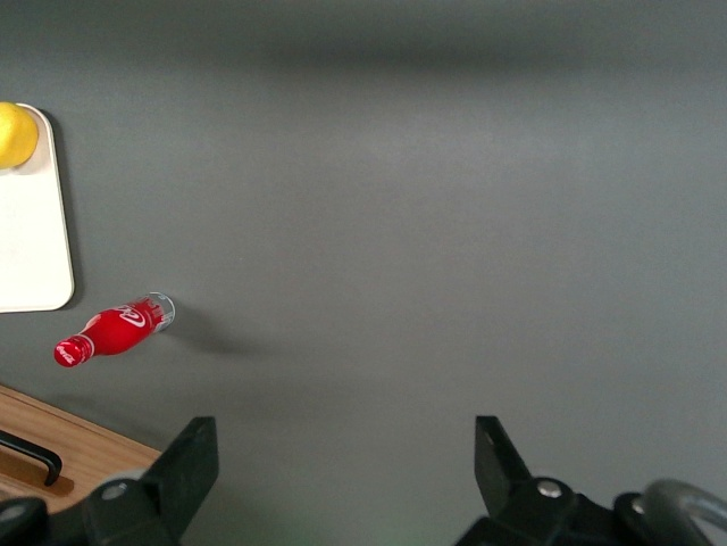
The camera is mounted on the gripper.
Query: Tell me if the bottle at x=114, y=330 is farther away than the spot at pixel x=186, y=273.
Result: nope
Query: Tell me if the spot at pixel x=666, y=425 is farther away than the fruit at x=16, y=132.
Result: yep
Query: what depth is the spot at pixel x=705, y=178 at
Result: approx. 60.0 cm
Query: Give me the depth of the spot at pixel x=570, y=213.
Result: approx. 60.3 cm
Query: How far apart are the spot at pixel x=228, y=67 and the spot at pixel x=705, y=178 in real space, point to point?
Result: approx. 66.5 cm
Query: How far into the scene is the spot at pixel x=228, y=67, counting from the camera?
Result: approx. 57.0 cm
